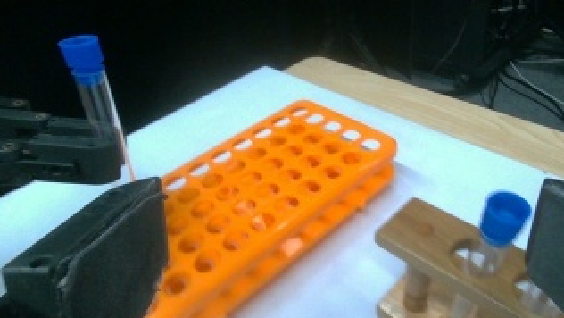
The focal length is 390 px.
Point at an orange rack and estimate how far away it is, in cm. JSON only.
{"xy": [263, 195], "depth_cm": 29.5}
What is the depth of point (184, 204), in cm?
29.2
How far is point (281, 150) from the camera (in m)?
0.329
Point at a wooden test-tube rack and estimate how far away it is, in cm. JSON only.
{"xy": [423, 234], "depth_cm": 19.4}
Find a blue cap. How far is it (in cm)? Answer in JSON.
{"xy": [507, 211], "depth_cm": 15.2}
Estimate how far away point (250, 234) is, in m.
0.260
